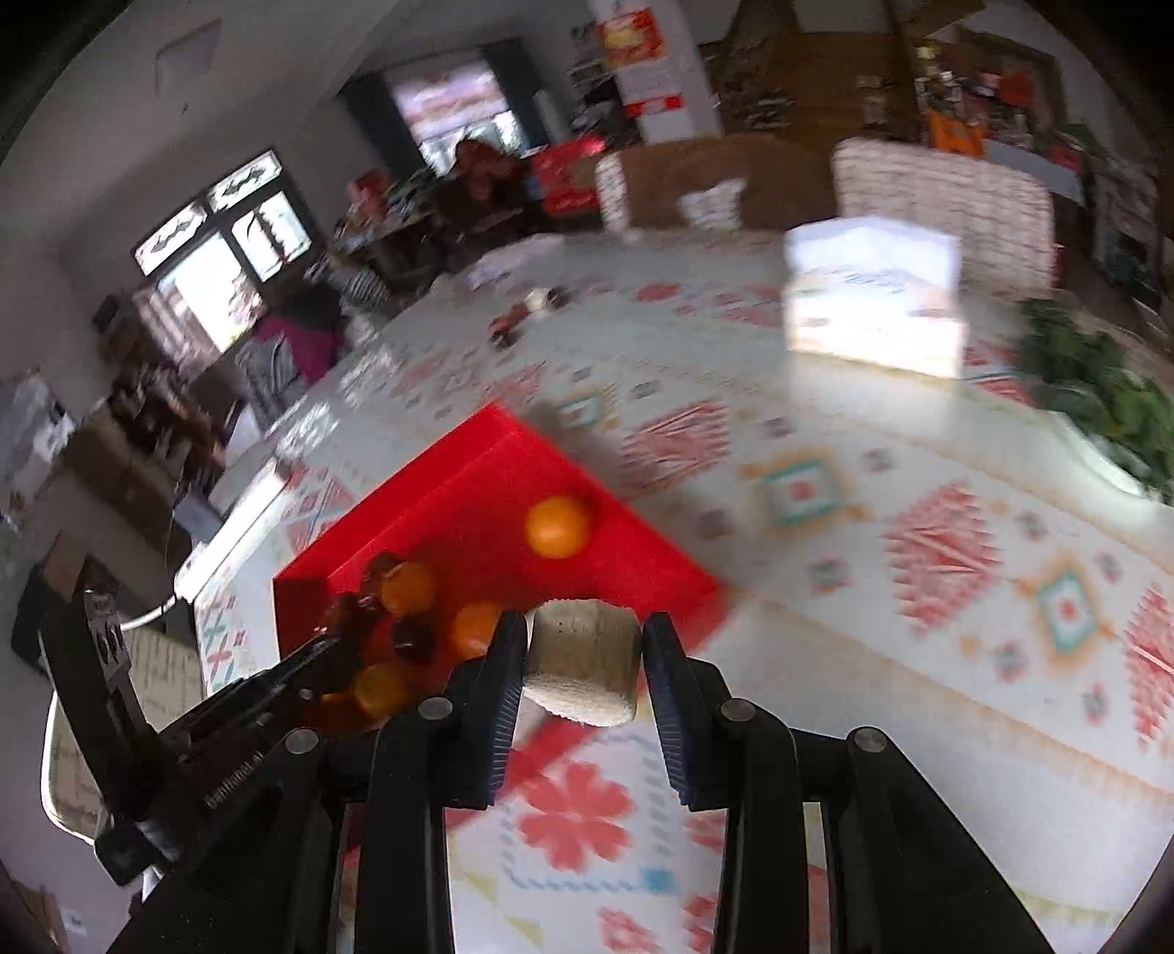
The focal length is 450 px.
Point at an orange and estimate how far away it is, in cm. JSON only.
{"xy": [560, 521], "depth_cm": 24.0}
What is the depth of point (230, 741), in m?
0.113
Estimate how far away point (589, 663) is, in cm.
10.4
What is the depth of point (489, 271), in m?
0.725
